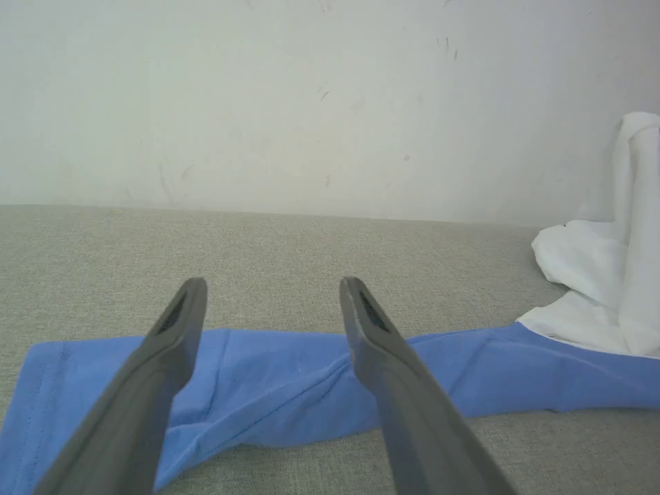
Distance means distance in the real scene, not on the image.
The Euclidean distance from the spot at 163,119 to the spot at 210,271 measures 306 millimetres.
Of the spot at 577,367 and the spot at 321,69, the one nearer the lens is the spot at 577,367.
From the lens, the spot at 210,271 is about 276 millimetres away.
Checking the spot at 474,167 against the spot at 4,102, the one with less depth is the spot at 4,102.
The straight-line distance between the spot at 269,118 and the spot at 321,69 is 100 millimetres.
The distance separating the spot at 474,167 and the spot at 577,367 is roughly 456 millimetres.
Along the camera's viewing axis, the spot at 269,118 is 490 millimetres out.
